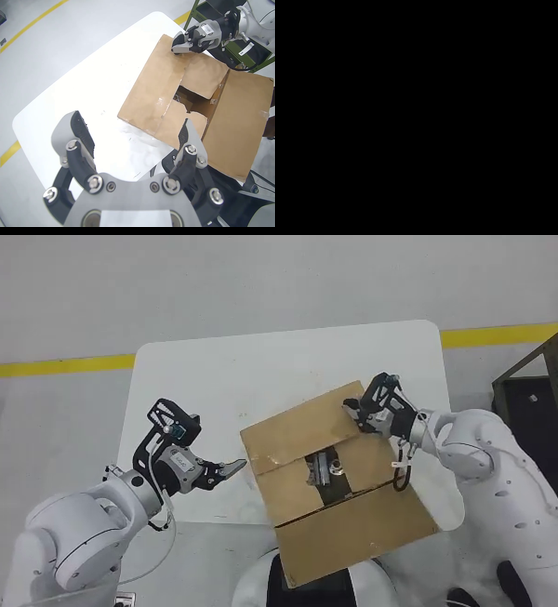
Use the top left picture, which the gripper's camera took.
If you measured from the camera, would the white round-cornered table at x=85, y=75 or the spot at x=158, y=65 be closer? -> The spot at x=158, y=65 is closest.
closest to cam between the spot at x=95, y=15 and the spot at x=103, y=112? -> The spot at x=103, y=112.
does the camera sit more than 20 cm from the brown cardboard box at x=155, y=90
Answer yes or no. -> yes
Using depth, how far is the white round-cornered table at x=85, y=75 from the brown cardboard box at x=155, y=90? -> Looks like 37.2 cm.
Depth-wise, how much farther is the spot at x=42, y=88 than the spot at x=112, y=82? -> It's 67.9 cm deeper.
Depth check: which is nearer the camera, the spot at x=209, y=36 or the spot at x=38, y=209? -> Going with the spot at x=209, y=36.
